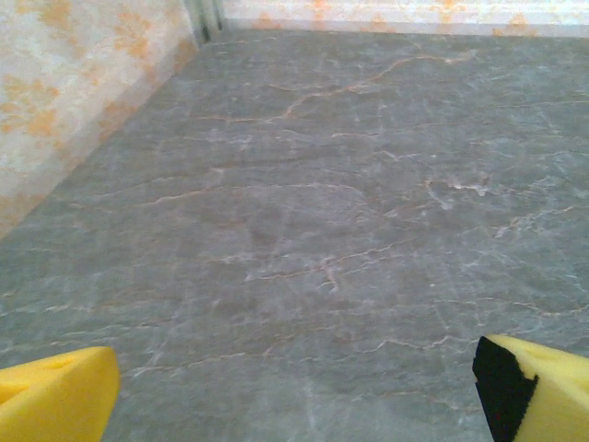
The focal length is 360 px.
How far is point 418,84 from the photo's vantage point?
30.7 centimetres

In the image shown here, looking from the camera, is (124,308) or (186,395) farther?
(124,308)

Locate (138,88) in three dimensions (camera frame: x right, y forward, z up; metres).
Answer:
(-0.168, 0.398, 0.147)

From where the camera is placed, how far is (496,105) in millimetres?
275

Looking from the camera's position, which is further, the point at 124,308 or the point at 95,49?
the point at 95,49

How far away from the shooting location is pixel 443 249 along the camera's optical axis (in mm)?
198

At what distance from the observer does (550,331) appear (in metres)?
0.162

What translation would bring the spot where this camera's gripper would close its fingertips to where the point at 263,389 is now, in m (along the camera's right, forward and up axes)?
(-0.013, 0.069, -0.041)

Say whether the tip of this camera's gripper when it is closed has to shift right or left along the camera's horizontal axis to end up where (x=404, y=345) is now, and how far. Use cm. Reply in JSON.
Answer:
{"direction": "right", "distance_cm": 5.2}

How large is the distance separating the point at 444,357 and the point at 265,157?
176 mm

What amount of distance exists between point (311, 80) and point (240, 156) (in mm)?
115

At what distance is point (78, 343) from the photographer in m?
0.188

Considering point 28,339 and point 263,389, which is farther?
point 28,339

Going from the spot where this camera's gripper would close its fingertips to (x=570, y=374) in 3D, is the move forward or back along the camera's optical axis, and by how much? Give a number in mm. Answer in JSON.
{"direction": "back", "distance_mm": 24}

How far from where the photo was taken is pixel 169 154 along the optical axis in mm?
285

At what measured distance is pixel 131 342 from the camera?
18.5 centimetres

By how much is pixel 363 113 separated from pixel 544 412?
0.252 m

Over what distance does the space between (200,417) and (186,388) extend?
0.015 meters

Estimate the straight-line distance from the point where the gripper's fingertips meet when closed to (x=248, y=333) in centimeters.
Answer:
9.2

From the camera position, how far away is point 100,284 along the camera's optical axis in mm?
211

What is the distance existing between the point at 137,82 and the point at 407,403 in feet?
1.310

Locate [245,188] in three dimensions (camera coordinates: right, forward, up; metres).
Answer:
(-0.031, 0.249, 0.023)

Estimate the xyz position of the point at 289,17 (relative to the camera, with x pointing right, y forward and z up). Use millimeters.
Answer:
(-1, 442, 251)

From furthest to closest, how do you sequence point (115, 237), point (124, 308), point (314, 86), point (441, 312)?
point (314, 86) → point (115, 237) → point (124, 308) → point (441, 312)

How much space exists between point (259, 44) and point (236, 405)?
365 mm

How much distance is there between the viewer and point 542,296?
17.4cm

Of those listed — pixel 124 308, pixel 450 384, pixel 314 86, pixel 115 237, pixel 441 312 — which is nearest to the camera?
pixel 450 384
